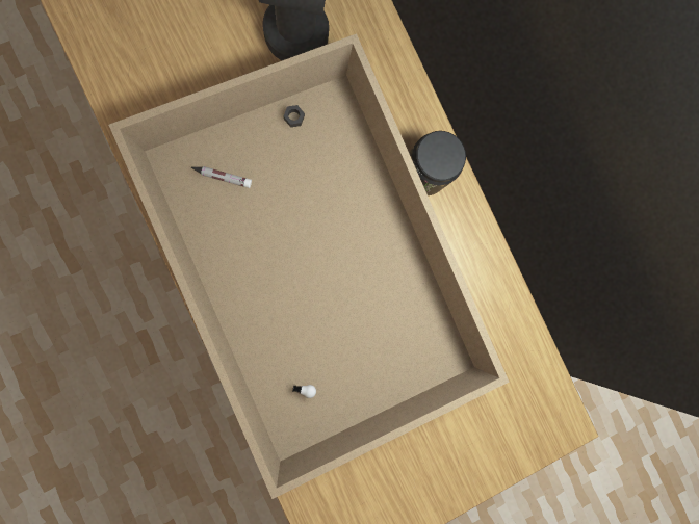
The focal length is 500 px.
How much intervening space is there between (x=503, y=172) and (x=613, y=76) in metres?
0.426

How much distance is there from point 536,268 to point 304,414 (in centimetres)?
65.4

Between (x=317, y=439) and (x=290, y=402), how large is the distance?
3.08 inches

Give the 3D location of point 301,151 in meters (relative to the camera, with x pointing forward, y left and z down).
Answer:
(0.885, 0.086, -0.196)

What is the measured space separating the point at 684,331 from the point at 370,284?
513 mm

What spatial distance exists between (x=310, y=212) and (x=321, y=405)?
33.7 cm

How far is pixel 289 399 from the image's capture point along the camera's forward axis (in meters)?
0.859

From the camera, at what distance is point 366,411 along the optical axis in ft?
2.852

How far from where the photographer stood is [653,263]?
0.776 metres

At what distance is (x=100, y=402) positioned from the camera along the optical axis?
5.031 feet

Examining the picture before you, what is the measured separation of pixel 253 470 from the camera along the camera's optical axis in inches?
61.50

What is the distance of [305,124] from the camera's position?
889mm

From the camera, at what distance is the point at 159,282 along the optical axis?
5.150 ft

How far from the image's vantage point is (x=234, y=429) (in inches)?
61.58

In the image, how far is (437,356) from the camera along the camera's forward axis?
886 mm

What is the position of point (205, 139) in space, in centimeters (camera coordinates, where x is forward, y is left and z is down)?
(87.1, 24.9, -21.2)

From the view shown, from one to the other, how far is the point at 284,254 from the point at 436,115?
0.378m

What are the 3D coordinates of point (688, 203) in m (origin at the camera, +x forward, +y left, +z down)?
(0.660, -0.459, -0.080)
